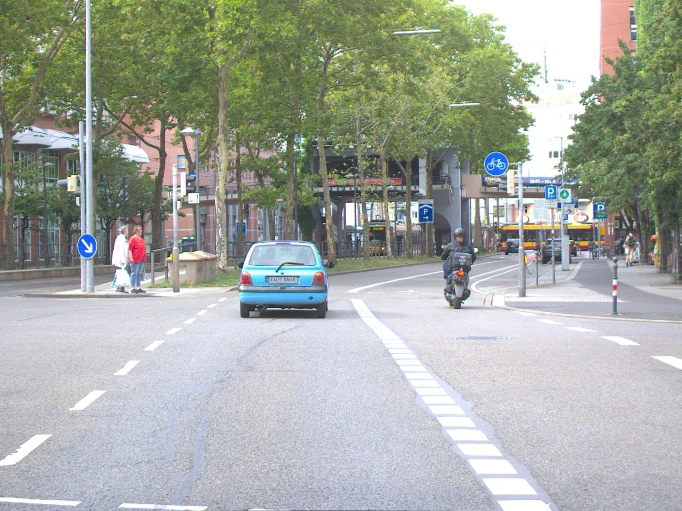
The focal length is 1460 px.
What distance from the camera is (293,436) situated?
10636 millimetres

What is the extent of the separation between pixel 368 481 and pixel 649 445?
253 centimetres

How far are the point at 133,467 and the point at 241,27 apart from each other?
109ft

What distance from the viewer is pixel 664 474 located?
361 inches

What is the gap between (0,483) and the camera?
855 cm

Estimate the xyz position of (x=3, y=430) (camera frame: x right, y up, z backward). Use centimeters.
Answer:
(-251, -130, -1083)

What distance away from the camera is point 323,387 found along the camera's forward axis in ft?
45.7

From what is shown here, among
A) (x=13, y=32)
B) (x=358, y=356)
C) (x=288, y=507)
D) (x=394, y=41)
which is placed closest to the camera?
(x=288, y=507)

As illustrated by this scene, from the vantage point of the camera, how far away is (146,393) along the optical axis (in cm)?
1339

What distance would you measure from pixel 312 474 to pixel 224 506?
1241 mm

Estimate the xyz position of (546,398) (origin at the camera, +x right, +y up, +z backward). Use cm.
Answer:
(183, -126, -1304)

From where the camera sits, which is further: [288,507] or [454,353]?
[454,353]

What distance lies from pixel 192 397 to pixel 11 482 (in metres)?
4.50

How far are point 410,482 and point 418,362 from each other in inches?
292

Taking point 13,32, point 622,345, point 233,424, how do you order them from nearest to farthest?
point 233,424 → point 622,345 → point 13,32

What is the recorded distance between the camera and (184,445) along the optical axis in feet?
33.5

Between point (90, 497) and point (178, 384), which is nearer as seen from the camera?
point (90, 497)

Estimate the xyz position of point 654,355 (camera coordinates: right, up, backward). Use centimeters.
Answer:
(365, -116, -1709)

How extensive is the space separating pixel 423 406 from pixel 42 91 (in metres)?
57.9

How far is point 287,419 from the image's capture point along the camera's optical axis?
11603 millimetres

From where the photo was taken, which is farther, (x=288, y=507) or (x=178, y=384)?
(x=178, y=384)

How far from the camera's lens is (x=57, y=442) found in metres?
10.2

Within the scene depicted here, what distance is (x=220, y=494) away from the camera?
8.38 meters
